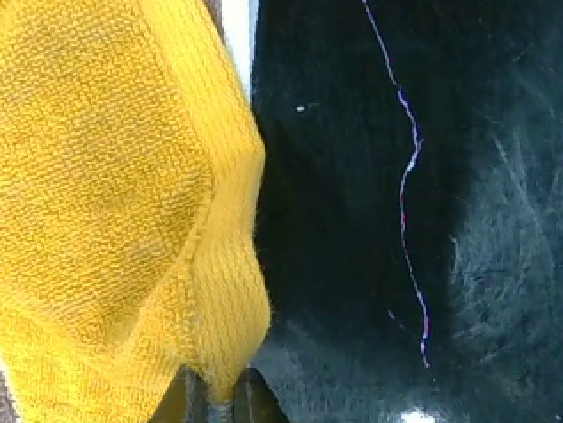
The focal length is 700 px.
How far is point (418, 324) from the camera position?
175 millimetres

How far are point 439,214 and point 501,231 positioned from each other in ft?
0.049

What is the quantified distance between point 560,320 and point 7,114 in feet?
0.458

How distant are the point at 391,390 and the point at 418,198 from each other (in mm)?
50

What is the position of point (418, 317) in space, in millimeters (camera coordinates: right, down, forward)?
(34, 27, 174)

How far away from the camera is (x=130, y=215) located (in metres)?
0.163

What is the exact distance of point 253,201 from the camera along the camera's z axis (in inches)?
6.28

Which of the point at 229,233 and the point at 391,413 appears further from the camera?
the point at 391,413

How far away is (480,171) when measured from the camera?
16.7 centimetres

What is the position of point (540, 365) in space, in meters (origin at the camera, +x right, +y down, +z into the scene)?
(0.064, 0.038, 0.173)

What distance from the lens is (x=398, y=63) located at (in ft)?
0.545

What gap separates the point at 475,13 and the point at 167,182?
0.078 m

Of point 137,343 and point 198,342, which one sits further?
point 137,343

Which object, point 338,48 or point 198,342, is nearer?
point 198,342

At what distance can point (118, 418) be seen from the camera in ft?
0.604

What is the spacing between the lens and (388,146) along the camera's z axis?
169mm

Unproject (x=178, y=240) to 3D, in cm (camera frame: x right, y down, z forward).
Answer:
(-2.4, 0.7, 16.2)

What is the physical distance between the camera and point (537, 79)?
0.163m

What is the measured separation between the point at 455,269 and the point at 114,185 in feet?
0.276

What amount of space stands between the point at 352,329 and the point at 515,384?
0.140ft

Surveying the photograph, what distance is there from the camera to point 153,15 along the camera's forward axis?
0.154 meters
